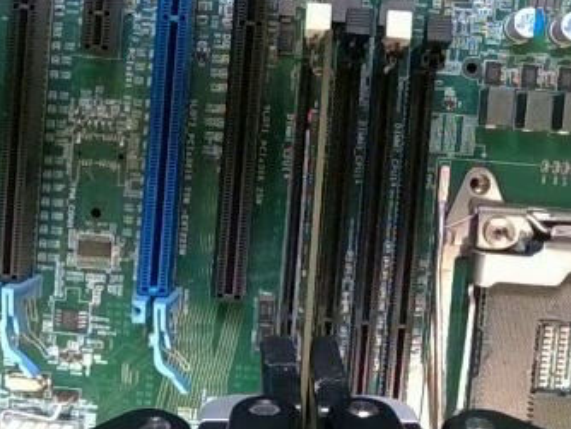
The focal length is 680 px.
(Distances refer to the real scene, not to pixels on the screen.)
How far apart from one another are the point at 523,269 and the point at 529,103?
4.5cm

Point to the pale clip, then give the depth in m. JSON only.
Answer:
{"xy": [320, 16], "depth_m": 0.166}

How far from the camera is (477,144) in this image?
0.623 feet

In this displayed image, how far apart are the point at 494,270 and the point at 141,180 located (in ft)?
0.329

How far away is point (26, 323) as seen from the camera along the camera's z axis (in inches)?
7.53

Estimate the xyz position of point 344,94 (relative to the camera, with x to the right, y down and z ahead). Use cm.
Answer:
(1.6, -3.3, 18.4)

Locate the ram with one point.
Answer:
[310,211]

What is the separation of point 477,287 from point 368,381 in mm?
40

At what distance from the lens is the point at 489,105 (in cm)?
18.4

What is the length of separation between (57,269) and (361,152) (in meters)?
0.092

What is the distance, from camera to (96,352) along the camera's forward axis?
0.193m

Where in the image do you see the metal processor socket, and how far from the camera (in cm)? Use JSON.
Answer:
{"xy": [570, 339], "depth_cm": 19.5}

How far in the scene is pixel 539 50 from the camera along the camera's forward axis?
0.188m

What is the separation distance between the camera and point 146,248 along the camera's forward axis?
7.15 inches

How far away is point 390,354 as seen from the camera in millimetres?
193

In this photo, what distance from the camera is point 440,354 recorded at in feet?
0.625

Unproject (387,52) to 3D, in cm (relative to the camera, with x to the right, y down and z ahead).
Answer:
(2.6, -4.2, 17.4)
